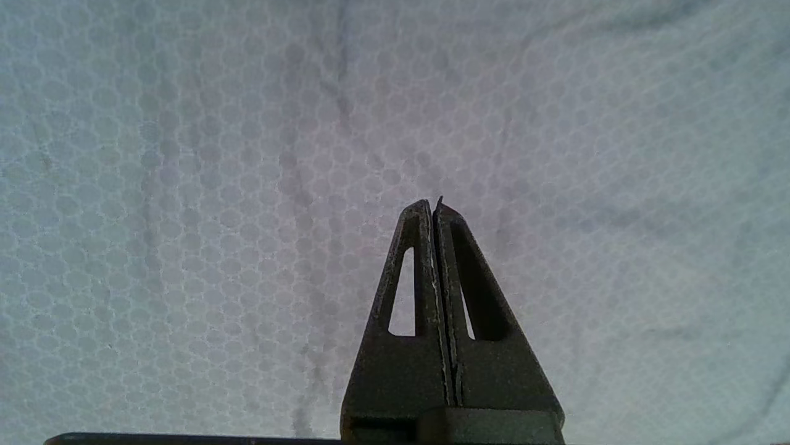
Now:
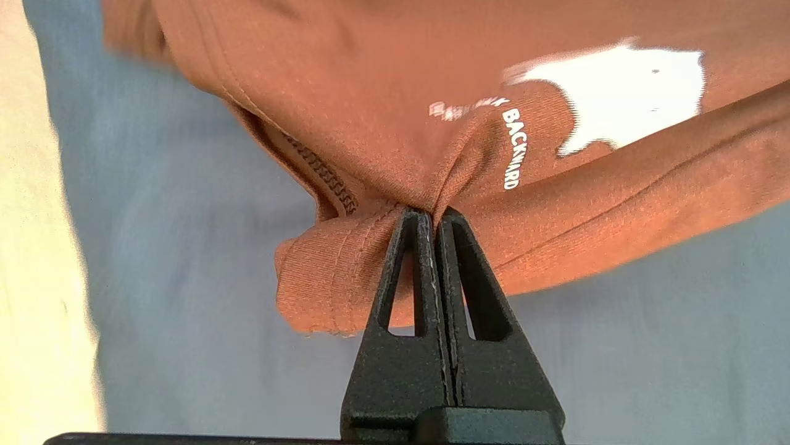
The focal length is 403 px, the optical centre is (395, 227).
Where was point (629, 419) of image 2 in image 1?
[642, 402]
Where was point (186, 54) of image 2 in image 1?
out of view
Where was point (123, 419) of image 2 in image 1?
out of view
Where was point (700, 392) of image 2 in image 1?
[737, 384]
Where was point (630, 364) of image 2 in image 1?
[674, 337]
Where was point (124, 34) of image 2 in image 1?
out of view
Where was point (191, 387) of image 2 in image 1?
out of view
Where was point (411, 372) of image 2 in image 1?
on the gripper
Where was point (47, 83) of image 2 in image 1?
out of view
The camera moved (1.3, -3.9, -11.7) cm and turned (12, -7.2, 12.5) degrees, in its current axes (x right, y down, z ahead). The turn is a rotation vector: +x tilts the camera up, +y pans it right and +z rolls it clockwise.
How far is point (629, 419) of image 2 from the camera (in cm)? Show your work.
In image 1: (642, 402)
Lens distortion: small
Without the rotation = (642, 402) rotated by (-12, 7.2, -12.5) degrees = (805, 459)
Disparity in x = 805 − 629 = 176 px
Pixels from centre = 805 − 395 = 410 px
Depth = (focal length × move right − pixels from centre × move ahead) ÷ disparity = (403 × 1.3 − 410 × (-11.7)) ÷ 176 = (523.9 − (-4797)) ÷ 176 = 5320.9 ÷ 176 = 30.2 cm
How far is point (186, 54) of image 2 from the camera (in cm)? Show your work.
In image 1: out of view, so can't triangulate
Depth ≈ 16.4 cm
